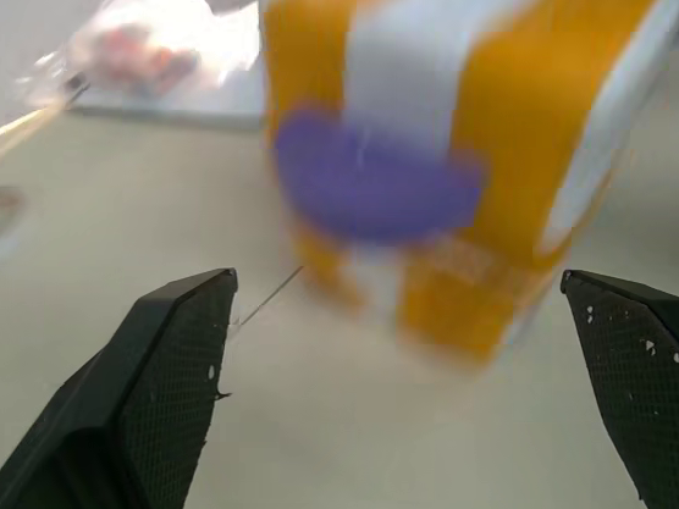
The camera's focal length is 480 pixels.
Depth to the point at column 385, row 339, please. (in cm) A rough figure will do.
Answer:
31 cm.
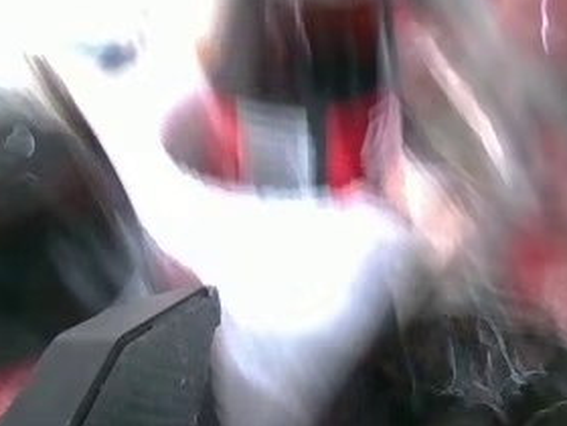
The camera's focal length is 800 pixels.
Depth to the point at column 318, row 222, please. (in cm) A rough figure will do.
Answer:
18 cm.
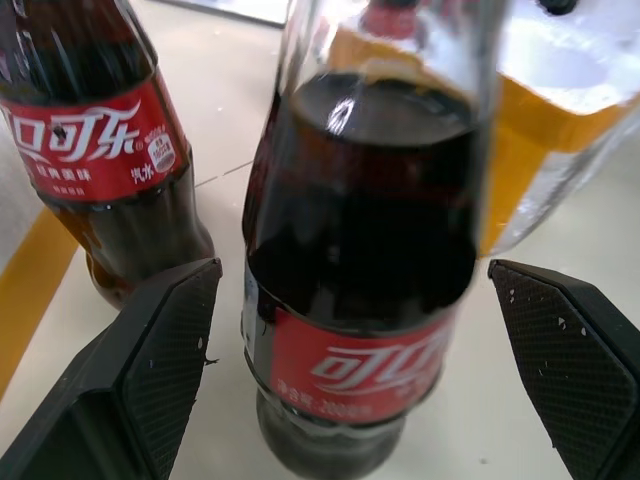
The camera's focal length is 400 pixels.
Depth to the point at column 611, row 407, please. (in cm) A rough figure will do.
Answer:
6 cm.
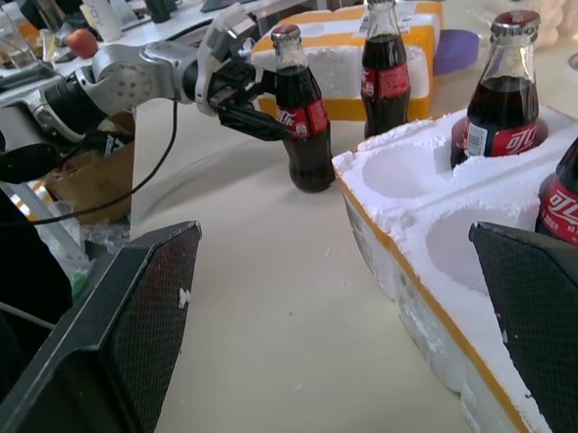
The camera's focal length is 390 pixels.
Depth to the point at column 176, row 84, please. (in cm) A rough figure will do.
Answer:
43 cm.
